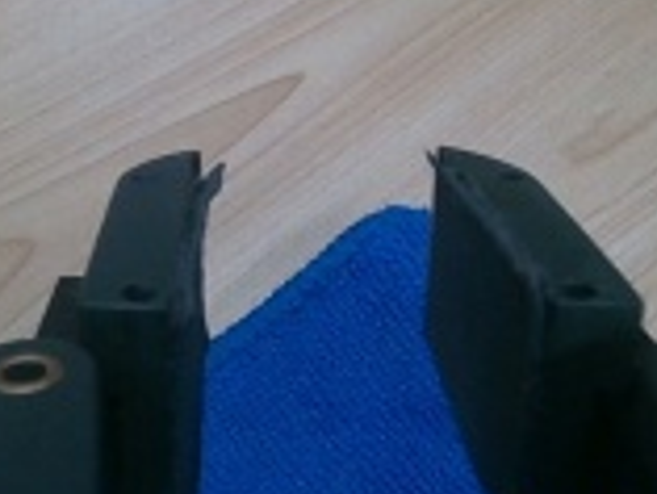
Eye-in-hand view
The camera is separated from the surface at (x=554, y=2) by 233 millimeters.
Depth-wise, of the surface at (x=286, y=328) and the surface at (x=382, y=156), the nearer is the surface at (x=286, y=328).
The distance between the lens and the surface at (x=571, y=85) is 220 millimeters.
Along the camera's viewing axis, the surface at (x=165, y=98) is 197 millimeters out.
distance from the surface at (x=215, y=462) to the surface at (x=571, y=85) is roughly 125 millimeters
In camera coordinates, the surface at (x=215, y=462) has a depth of 156 millimeters.
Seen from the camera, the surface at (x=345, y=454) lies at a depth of 160 millimeters.
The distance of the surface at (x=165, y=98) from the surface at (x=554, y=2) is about 104 millimeters.
